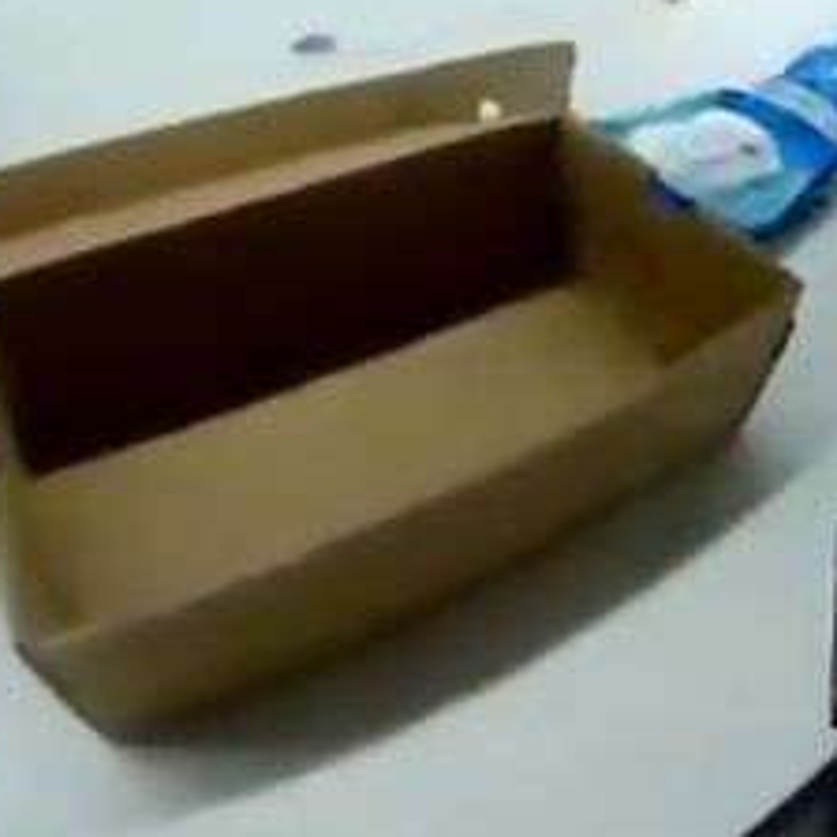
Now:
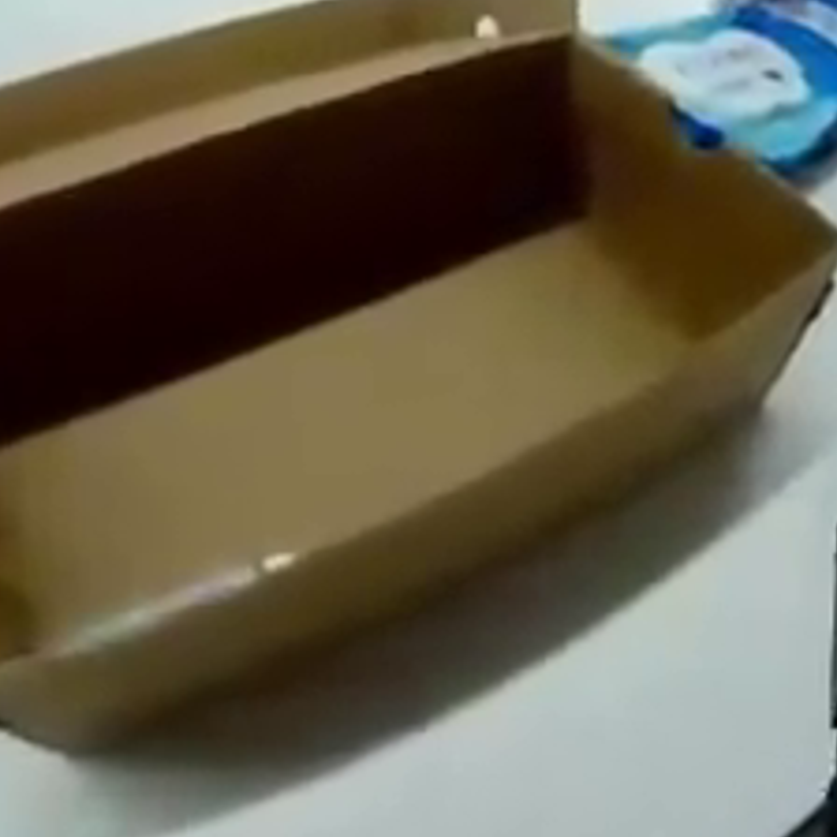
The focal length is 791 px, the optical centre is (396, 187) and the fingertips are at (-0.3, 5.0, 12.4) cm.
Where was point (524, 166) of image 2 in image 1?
[522, 233]
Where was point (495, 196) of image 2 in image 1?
[495, 258]
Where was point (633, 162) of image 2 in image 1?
[617, 227]
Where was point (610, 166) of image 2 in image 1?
[597, 231]
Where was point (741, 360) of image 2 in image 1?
[708, 385]
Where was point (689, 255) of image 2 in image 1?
[664, 301]
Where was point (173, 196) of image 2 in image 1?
[219, 251]
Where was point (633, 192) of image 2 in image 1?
[617, 253]
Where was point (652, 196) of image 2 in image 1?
[633, 255]
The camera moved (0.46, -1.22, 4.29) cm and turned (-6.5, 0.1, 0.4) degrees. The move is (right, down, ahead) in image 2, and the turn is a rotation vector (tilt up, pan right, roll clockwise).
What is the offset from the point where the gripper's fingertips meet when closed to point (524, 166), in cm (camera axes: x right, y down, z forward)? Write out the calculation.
Same point in image 1: (522, 233)
Lens distortion: too large to triangulate
Depth by eye ≈ 35.3 cm
Right of the camera = (x − centre x) × depth / focal length = (524 − 396) × 35.3 / 791 = 5.7 cm
Down from the camera = (y − centre y) × depth / focal length = (166 − 187) × 35.3 / 791 = -0.9 cm
From the fingertips = (right, down, depth) − fingertips = (5.7, -0.9, 35.3) − (-0.3, 5.0, 12.4) = (6.0, -5.9, 22.9) cm
Between the fingers? no
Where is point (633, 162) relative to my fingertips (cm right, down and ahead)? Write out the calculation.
Same point in image 1: (617, 227)
Lens distortion: too large to triangulate
Depth by eye ≈ 32.1 cm
Right of the camera ≈ 9.9 cm
Down from the camera ≈ -1.0 cm
From the fingertips = (right, down, depth) − fingertips = (9.9, -1.0, 32.1) − (-0.3, 5.0, 12.4) = (10.2, -6.0, 19.7) cm
Between the fingers? no
